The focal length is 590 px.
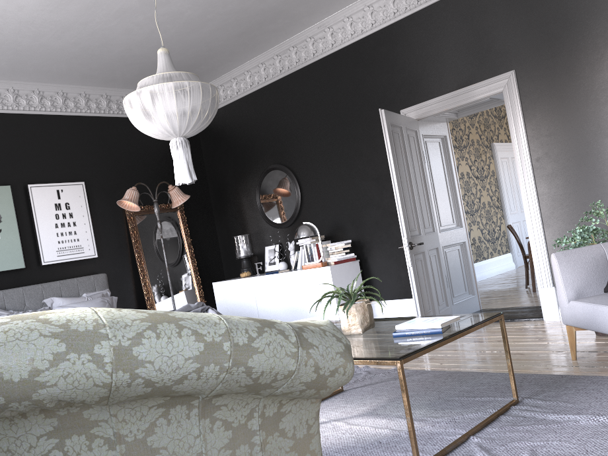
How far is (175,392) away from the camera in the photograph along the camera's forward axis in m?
1.37

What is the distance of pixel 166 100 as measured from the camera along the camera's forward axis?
4537mm

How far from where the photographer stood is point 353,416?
385 cm

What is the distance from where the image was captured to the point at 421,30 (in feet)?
21.6

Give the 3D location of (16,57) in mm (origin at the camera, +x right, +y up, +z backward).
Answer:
(-3325, 1964, -6818)

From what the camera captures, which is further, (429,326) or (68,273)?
(68,273)

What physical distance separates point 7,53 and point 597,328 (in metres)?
6.53

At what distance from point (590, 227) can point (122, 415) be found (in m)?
4.56

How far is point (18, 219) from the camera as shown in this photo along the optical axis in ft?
24.3

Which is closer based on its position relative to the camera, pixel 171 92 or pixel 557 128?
pixel 171 92

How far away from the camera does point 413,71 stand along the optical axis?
672cm

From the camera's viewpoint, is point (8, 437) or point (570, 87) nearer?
point (8, 437)

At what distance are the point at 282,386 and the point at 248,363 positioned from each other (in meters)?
0.18

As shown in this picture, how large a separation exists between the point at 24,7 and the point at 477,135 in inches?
327

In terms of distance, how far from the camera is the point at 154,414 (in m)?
1.44

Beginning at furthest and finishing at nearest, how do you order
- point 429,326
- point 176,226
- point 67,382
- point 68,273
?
point 176,226 > point 68,273 > point 429,326 > point 67,382

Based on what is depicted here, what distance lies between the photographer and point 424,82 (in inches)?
261

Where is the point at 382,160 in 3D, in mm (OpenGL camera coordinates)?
(955, 818, -7132)

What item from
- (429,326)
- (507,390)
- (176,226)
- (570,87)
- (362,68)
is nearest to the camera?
(429,326)

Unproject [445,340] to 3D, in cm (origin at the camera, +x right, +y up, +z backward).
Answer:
(75, -59, -307)

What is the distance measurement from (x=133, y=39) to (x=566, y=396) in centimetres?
591

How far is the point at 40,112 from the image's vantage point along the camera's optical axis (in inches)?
307

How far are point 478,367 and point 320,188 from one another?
12.7 feet
